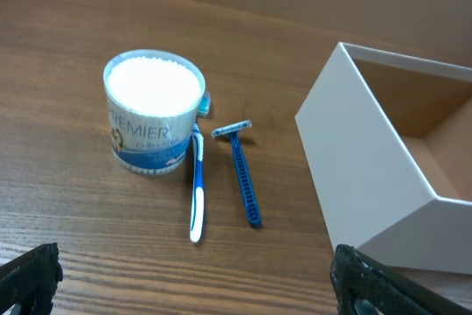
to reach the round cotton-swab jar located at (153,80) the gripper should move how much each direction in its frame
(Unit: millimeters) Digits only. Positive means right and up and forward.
(-35, 29, 157)
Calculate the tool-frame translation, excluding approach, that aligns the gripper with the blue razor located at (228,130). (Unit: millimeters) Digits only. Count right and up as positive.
(32, -33)
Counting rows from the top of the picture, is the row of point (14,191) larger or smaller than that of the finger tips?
smaller
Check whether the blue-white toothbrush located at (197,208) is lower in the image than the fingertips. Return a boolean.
false
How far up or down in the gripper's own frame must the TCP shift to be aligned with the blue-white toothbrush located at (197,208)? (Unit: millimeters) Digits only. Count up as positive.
-68
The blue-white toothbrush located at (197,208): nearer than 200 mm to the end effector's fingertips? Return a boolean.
true
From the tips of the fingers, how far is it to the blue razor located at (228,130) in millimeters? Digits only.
214
